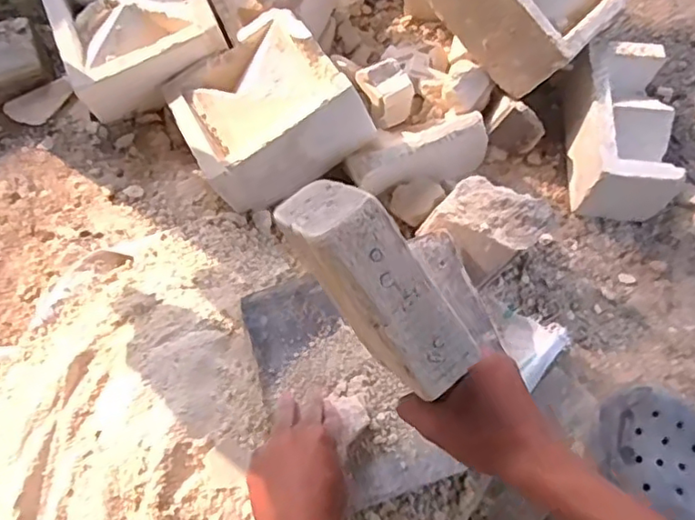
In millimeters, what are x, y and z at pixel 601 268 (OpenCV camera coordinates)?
(310, 11, 747)

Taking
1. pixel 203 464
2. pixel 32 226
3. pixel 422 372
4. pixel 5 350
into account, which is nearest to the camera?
pixel 422 372

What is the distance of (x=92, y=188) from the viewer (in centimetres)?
79.1

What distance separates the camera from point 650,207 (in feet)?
2.414

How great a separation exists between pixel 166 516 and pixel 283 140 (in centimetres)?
40.3

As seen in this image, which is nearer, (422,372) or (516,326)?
(422,372)

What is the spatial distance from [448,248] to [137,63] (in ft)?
1.461

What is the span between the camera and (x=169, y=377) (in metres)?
0.610

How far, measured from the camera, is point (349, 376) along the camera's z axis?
1.999ft

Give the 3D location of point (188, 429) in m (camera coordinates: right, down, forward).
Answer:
(-0.153, 0.164, 0.591)

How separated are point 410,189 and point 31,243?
18.67 inches

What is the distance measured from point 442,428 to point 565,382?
1.045ft

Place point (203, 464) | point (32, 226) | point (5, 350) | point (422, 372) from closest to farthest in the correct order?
point (422, 372)
point (203, 464)
point (5, 350)
point (32, 226)

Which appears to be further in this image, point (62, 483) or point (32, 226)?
point (32, 226)

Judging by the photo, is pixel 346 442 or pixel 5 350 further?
pixel 5 350

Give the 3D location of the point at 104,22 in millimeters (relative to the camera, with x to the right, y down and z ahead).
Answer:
(-318, -311, 800)

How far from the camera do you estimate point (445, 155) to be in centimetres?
74.5

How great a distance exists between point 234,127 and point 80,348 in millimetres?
307

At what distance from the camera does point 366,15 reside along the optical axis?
928mm

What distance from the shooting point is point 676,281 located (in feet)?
2.399

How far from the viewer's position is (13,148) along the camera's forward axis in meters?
0.821

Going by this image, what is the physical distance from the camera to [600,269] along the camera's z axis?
0.748m

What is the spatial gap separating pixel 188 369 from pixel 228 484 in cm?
12.3
